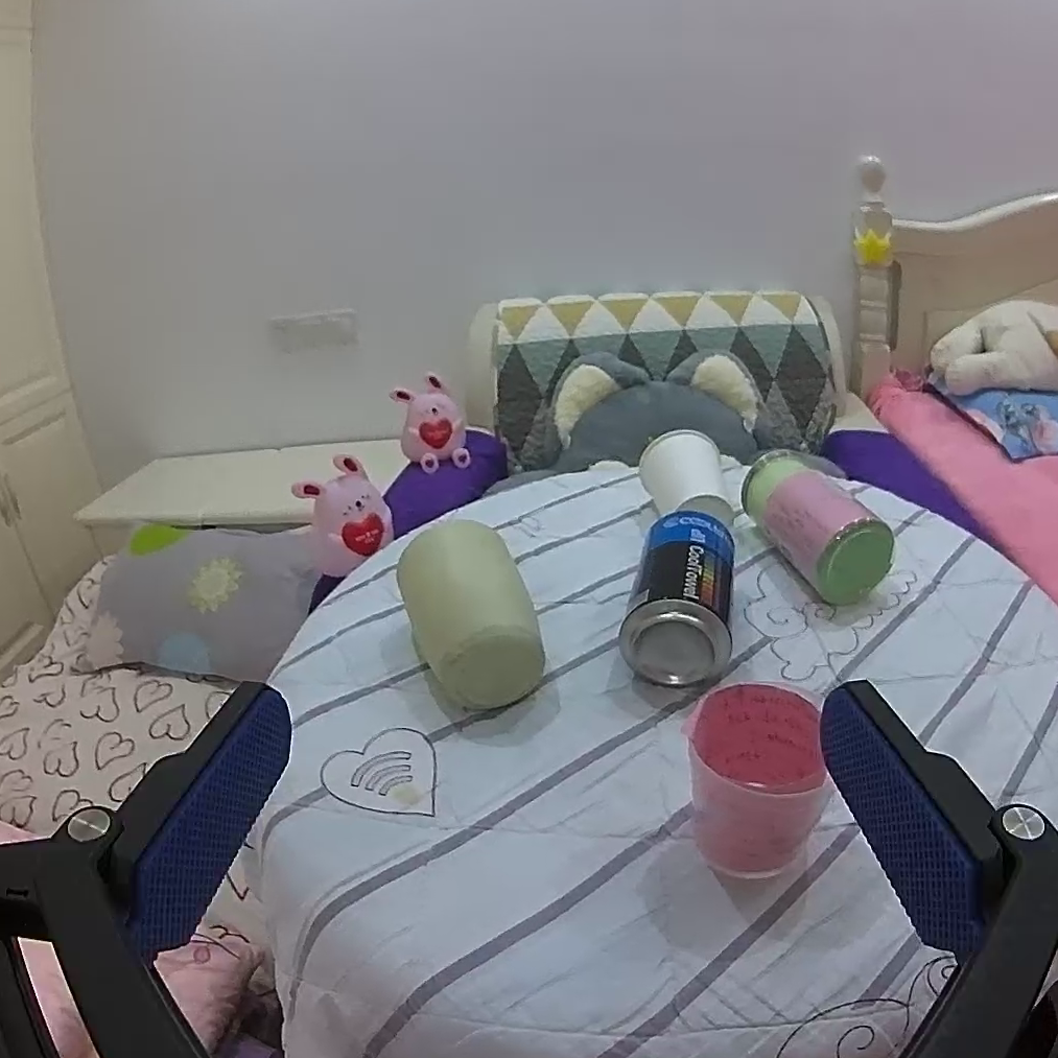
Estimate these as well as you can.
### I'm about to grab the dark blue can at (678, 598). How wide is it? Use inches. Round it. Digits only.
2

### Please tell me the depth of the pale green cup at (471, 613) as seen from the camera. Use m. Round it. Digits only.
0.35

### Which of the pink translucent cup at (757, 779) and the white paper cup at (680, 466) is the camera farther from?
white paper cup

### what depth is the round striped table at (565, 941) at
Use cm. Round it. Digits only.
22

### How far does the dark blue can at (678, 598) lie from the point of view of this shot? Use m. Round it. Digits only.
0.34

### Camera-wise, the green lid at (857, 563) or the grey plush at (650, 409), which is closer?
green lid

